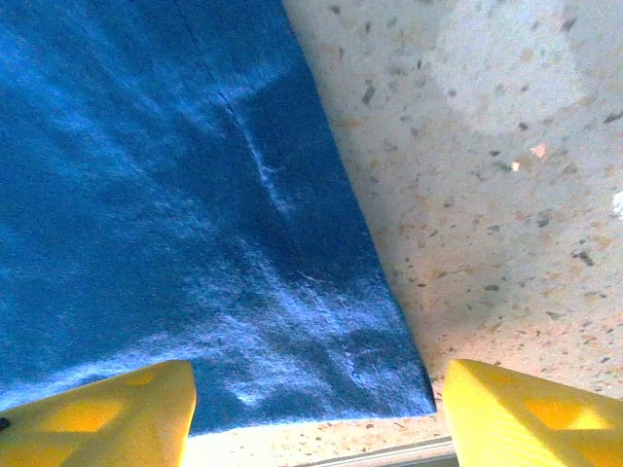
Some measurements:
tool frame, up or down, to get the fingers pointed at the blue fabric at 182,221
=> up
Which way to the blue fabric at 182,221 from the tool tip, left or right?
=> left
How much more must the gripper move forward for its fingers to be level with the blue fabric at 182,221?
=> roughly 1.8 cm
